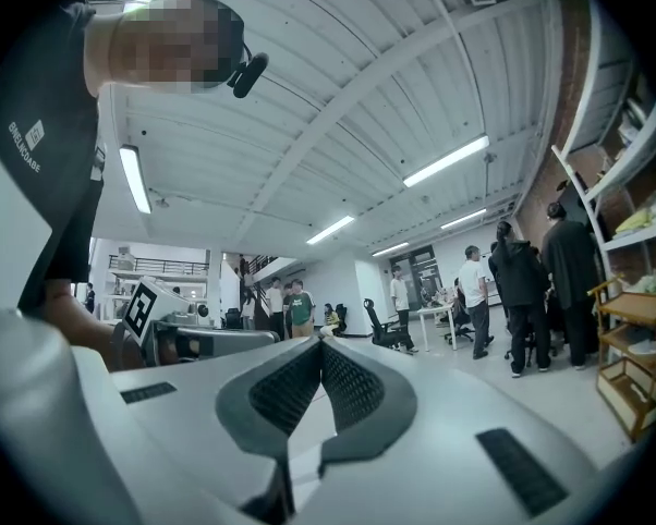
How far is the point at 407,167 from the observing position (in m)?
2.177

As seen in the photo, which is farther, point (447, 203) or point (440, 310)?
point (447, 203)

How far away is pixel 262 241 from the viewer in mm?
3992

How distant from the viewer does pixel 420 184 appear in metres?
2.600

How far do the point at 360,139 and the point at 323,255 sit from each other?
3.955 meters

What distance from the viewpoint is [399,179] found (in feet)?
7.891

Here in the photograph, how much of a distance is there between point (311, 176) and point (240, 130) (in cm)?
114.2

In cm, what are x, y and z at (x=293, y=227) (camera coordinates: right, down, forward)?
(-77.2, -80.0, 358.6)

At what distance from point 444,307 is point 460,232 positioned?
3.460 m

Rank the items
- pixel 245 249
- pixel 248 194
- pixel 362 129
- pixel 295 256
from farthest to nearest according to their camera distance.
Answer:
pixel 295 256, pixel 245 249, pixel 248 194, pixel 362 129

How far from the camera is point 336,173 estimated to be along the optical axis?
7.308 ft

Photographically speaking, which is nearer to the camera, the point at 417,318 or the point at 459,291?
the point at 459,291

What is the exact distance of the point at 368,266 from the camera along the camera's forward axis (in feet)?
17.557

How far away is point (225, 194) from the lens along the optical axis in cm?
219.1

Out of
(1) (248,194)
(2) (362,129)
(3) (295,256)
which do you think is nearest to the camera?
(2) (362,129)

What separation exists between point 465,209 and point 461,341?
10.384ft

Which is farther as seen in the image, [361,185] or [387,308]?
[387,308]

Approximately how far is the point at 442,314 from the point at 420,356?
1219 millimetres

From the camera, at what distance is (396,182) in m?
2.537

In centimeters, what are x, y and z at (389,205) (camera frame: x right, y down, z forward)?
(126.4, -116.6, 313.8)

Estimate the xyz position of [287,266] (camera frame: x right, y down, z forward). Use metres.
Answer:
(-1.352, 0.128, 5.308)

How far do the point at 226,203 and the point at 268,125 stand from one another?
1.573 metres

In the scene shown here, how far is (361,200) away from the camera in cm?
298.1
